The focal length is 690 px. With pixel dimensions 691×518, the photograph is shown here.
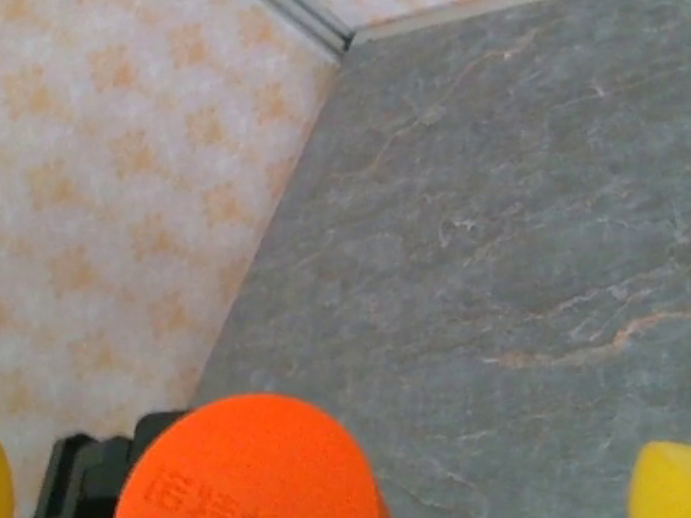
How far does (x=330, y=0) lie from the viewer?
0.821 meters

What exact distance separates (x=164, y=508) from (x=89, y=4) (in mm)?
696

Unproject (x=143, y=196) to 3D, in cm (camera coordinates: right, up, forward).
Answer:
(-22.7, 7.1, 76.5)

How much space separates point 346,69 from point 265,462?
0.720 m

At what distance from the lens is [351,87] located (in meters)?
0.777

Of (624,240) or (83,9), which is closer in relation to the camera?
(624,240)

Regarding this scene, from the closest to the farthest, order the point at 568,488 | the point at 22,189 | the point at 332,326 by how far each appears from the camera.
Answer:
the point at 568,488 → the point at 332,326 → the point at 22,189

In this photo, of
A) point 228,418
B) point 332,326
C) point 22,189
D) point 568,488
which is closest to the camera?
point 228,418

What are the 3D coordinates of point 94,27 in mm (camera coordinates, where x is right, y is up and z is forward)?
(-268, 247, 710)

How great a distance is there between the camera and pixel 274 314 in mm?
694

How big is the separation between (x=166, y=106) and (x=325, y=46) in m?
0.229

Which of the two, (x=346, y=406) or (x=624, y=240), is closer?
(x=624, y=240)

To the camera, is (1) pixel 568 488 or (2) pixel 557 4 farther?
(2) pixel 557 4

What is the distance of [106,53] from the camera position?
2.366 ft

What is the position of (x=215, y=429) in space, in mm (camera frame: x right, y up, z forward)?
(-26, -34, 138)

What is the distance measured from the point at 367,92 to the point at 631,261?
15.61 inches

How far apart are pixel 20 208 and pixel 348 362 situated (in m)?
0.378

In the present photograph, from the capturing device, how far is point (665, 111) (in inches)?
17.94

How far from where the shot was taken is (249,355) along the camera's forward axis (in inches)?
27.38

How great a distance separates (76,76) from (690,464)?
2.406 ft

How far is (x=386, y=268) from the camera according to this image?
23.51 inches

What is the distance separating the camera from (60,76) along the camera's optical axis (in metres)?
0.697

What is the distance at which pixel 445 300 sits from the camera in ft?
1.741
